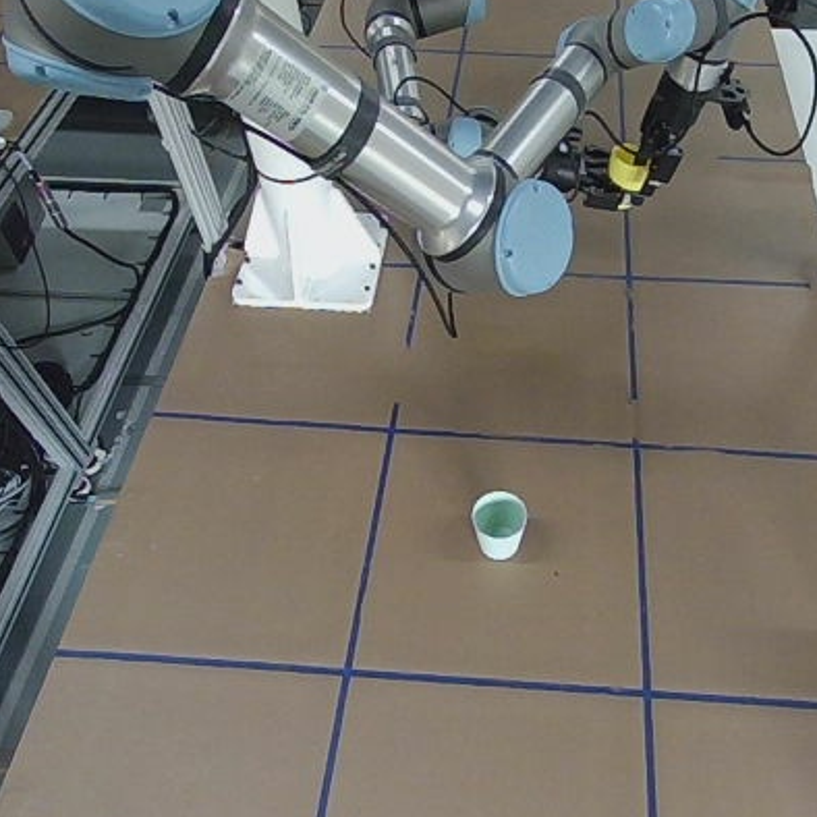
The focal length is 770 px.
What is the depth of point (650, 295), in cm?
143.9
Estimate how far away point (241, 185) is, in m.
1.35
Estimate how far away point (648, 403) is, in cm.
128.6
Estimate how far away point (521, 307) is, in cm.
141.5
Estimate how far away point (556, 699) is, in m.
1.00
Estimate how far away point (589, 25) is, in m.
1.03
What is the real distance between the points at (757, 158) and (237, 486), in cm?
130.6
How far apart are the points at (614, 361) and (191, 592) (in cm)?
78.0
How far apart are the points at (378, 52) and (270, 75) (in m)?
0.91
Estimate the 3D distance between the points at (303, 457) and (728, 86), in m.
0.85
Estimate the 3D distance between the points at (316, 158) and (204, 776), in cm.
74.0
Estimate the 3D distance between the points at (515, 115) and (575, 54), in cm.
12.7
